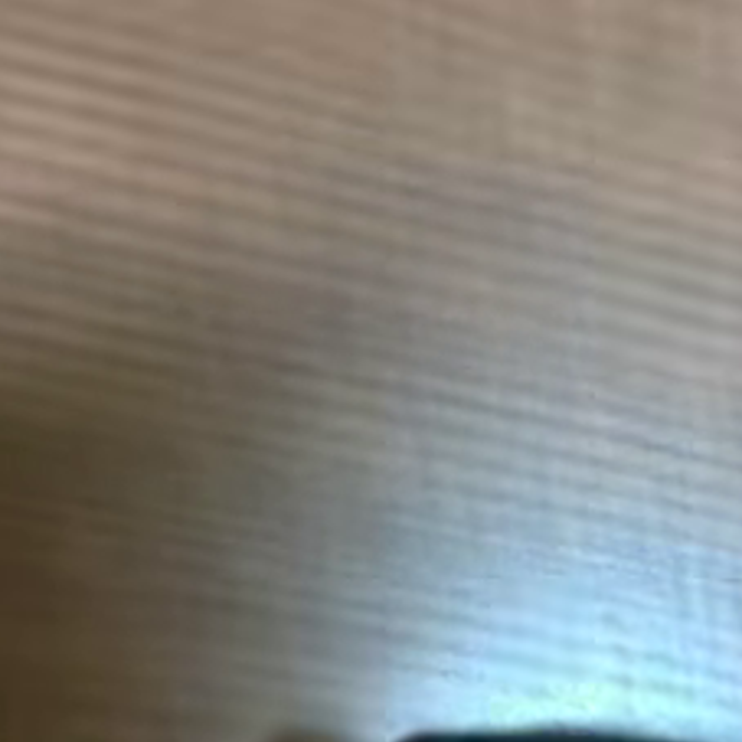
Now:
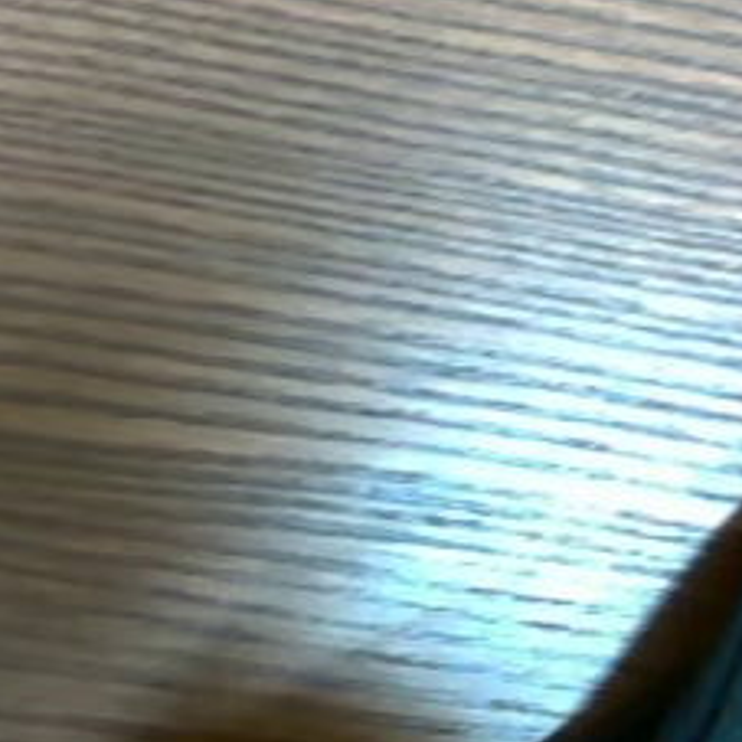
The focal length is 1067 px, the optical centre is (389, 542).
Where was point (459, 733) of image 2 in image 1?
out of view
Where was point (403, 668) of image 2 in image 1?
out of view
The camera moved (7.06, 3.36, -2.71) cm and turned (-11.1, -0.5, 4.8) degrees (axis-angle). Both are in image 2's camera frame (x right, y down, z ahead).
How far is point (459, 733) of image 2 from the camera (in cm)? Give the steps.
Same point in image 1: out of view, so can't triangulate
Estimated depth ≈ 14.2 cm
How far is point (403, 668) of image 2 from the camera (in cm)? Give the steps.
Same point in image 1: out of view, so can't triangulate
Estimated depth ≈ 14.1 cm
